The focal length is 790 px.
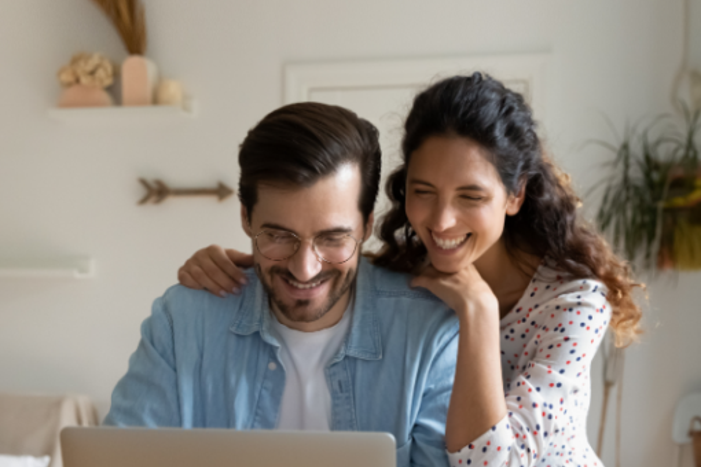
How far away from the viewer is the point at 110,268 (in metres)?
3.27

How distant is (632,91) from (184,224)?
70.0 inches

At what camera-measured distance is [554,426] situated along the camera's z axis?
135 cm

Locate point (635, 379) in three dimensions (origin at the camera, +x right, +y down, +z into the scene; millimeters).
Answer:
(1017, 523, 2760)

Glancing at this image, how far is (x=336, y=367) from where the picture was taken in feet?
4.46

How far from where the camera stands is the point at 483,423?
4.01 ft

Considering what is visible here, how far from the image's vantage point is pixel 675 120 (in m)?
2.74

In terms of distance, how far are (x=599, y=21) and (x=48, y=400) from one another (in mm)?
2476

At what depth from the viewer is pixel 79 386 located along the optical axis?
3.31m

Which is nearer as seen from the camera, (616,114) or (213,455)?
(213,455)

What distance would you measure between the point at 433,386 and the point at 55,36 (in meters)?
2.61

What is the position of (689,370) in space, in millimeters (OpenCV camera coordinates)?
(1192, 481, 2712)

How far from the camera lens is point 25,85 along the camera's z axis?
11.0 ft

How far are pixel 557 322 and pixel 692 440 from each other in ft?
5.11

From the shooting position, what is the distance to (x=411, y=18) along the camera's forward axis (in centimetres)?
295

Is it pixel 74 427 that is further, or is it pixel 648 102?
pixel 648 102

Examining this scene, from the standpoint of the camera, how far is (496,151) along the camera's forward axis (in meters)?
1.43

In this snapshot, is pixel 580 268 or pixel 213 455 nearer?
pixel 213 455

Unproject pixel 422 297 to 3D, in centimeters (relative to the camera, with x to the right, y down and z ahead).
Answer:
(13, 12, 144)

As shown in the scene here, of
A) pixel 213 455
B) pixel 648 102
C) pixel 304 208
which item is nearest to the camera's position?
pixel 213 455

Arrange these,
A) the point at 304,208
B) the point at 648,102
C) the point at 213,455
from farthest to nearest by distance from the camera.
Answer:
1. the point at 648,102
2. the point at 304,208
3. the point at 213,455

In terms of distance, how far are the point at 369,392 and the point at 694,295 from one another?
1805mm

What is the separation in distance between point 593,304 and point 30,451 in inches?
91.8
